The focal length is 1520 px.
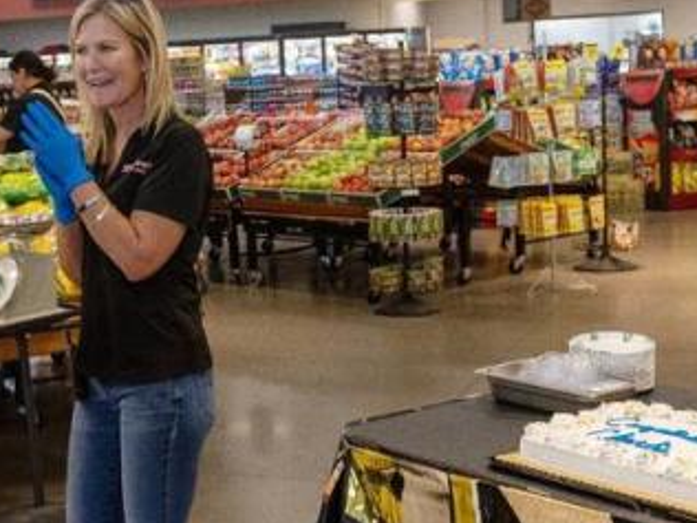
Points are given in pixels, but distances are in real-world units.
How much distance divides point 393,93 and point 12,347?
4.79 meters

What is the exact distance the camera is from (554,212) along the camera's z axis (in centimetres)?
1024

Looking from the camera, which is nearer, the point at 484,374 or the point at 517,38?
the point at 484,374

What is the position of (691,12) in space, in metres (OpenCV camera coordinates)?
(4.33, -3.15, 20.24)

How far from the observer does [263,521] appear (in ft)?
16.6

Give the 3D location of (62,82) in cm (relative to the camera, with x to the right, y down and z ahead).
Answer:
(-285, -178, 1508)

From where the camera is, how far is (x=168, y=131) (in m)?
2.97

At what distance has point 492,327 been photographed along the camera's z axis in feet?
28.5

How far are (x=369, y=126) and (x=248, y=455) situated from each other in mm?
4186

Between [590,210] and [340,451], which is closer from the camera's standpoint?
[340,451]

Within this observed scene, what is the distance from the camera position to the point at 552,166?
33.8 ft

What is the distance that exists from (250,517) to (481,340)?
11.0 feet

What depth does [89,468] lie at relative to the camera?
3.15 metres

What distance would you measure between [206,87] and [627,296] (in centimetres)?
1050

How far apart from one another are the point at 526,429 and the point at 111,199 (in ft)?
3.06

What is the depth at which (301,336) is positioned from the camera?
862 centimetres

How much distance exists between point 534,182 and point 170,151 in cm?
742

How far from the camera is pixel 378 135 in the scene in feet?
34.6

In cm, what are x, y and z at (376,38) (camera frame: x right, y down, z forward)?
(30, -264, 1846)

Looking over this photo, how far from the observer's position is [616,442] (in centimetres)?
252

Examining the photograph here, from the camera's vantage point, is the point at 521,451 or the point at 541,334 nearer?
the point at 521,451

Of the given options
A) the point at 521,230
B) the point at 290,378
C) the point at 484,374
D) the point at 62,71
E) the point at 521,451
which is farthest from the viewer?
the point at 62,71

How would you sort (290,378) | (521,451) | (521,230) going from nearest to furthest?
(521,451) < (290,378) < (521,230)
